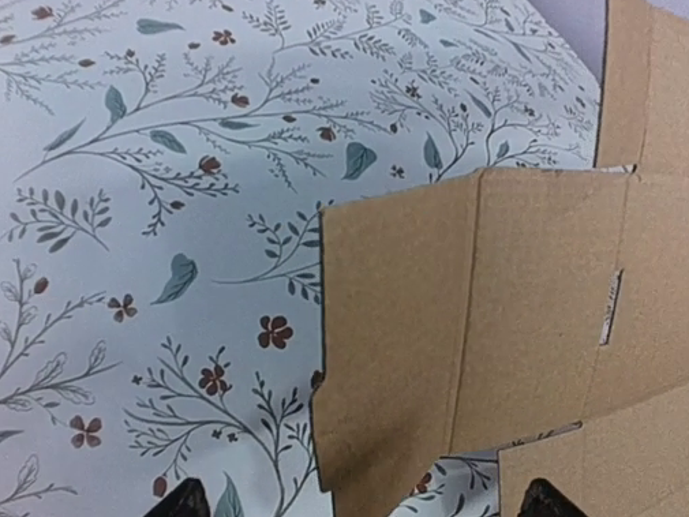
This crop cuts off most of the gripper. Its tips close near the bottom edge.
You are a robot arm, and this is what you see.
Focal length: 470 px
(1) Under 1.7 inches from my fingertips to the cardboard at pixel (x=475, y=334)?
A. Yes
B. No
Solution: B. No
